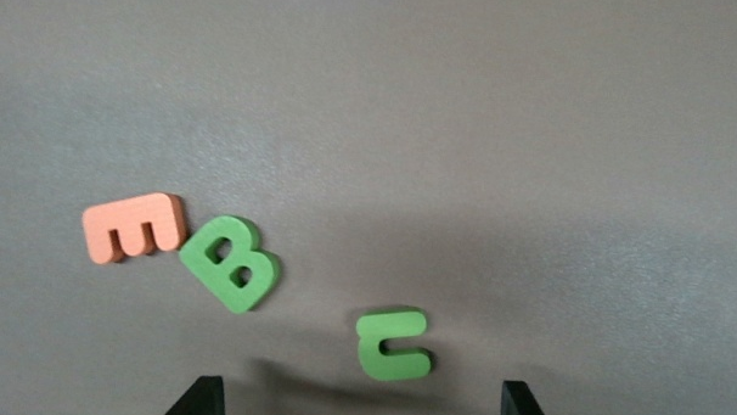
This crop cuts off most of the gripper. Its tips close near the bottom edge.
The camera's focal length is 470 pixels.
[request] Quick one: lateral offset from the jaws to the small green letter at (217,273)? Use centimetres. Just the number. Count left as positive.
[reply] 5.1
